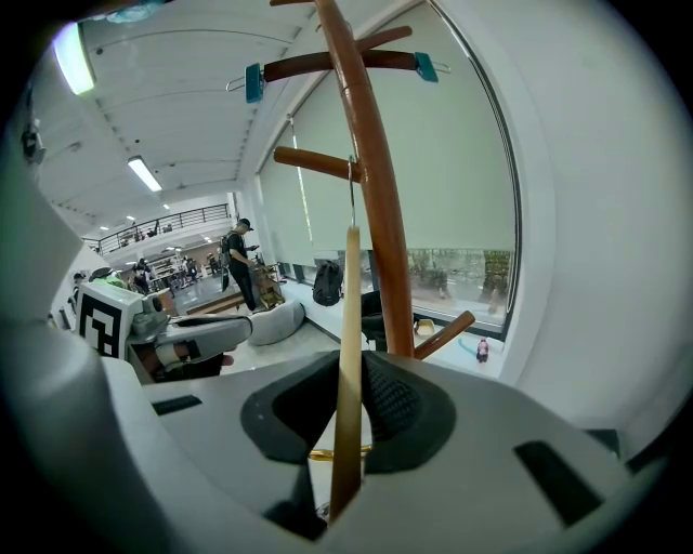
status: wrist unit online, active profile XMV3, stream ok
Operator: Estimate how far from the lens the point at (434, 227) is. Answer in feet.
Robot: 2.6
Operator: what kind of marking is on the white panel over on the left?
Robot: it has a blocky black and white square marker, like a fiducial tag.
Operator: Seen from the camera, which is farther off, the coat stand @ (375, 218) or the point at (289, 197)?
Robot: point at (289, 197)
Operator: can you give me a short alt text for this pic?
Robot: a wide-angle gripper view of a brown wooden rack by a large window, with people in a big open room behind it.
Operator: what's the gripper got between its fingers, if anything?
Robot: a wooden hanger
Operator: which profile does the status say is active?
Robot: XMV3
